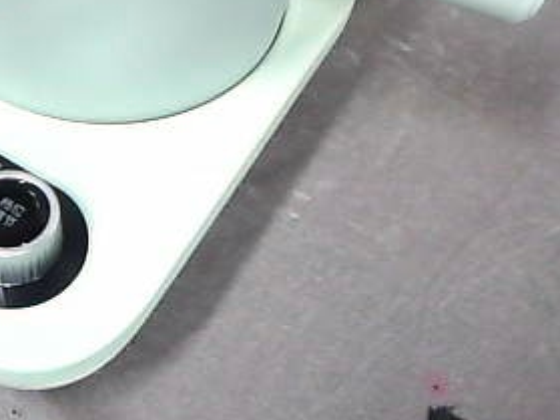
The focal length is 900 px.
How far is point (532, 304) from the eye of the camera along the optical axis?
398mm

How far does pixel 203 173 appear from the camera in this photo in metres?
0.330

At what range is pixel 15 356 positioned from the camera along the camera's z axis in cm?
27.8

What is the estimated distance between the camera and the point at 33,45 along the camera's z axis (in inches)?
11.62

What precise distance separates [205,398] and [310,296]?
6.4 cm

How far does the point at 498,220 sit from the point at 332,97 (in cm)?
9.4

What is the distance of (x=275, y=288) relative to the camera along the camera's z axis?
37.6cm

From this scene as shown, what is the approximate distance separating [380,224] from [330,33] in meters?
0.086

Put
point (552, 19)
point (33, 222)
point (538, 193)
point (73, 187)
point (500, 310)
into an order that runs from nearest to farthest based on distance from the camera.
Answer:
point (33, 222), point (73, 187), point (500, 310), point (538, 193), point (552, 19)

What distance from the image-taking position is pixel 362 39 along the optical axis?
0.457m

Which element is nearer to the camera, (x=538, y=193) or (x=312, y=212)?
(x=312, y=212)

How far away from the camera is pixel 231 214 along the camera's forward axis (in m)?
0.390

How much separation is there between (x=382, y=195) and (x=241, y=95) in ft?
0.304

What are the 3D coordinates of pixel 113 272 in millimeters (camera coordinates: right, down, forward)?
(-56, 21, 301)

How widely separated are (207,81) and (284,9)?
0.141 ft

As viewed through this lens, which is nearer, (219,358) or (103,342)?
(103,342)

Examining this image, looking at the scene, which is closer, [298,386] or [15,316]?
[15,316]

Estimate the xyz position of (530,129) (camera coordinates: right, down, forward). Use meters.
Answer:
(0.118, -0.038, 0.449)

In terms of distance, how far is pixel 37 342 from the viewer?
0.927ft

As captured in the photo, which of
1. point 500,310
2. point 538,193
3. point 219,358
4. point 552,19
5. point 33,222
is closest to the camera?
point 33,222

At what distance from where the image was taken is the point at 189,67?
12.57 inches

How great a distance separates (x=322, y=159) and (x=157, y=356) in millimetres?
123

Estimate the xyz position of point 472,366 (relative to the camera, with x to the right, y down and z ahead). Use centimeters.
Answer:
(7.7, 6.3, 37.7)
